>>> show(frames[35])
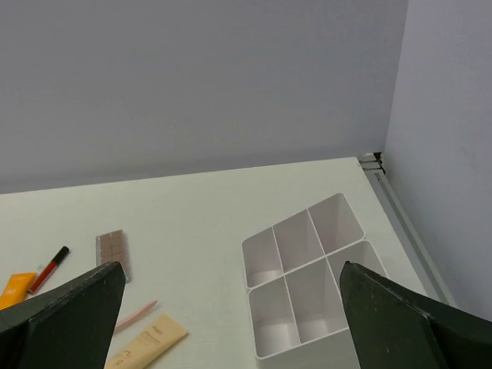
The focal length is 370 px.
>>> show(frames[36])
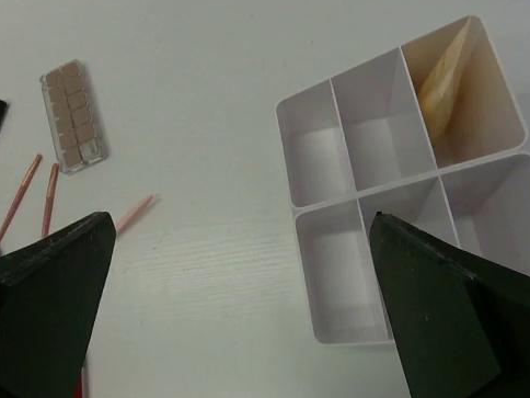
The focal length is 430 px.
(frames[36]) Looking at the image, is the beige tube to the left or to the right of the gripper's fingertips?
right
